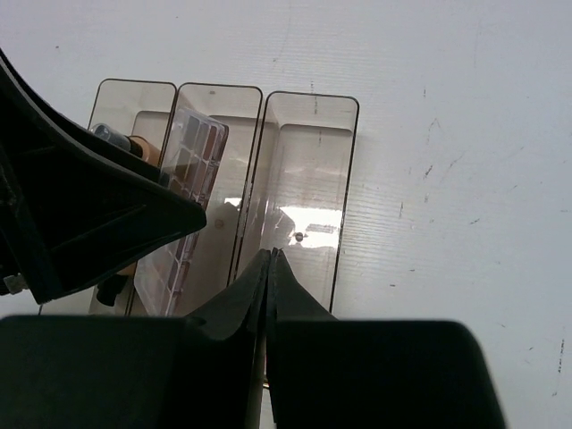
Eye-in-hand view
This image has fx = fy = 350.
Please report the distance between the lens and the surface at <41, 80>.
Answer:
~405 mm
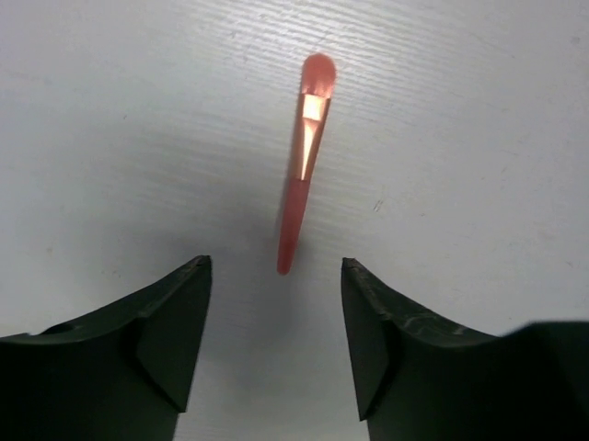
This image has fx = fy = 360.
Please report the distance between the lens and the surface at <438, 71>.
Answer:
~171 mm
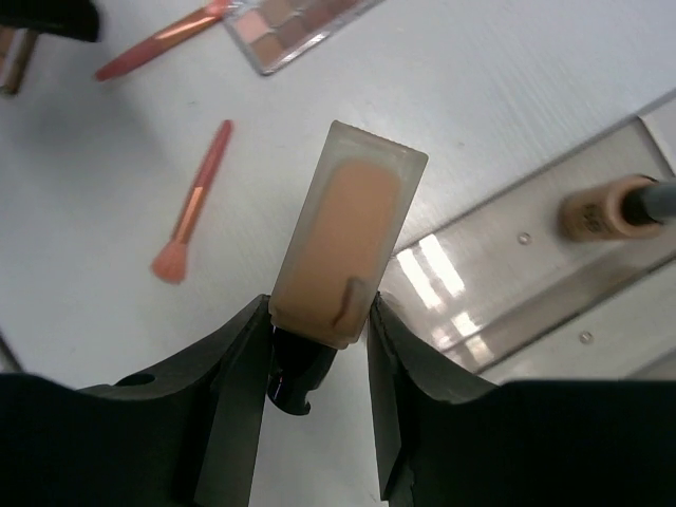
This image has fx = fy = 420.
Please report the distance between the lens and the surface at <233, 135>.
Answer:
~286 mm
